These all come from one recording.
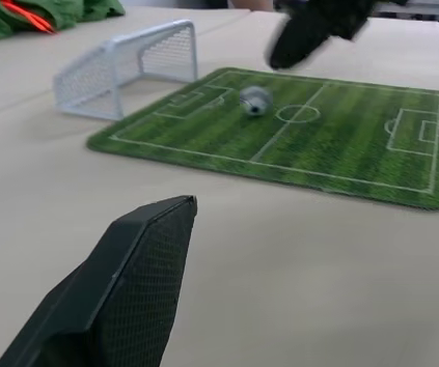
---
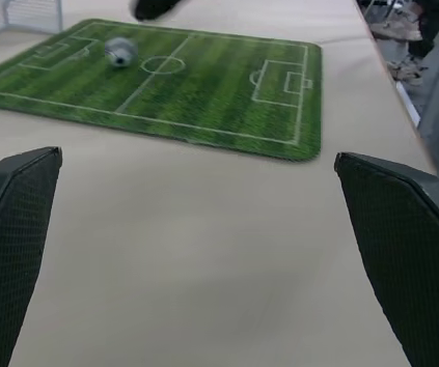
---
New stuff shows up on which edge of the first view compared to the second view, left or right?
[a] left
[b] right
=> [a] left
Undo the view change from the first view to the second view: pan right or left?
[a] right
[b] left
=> [b] left
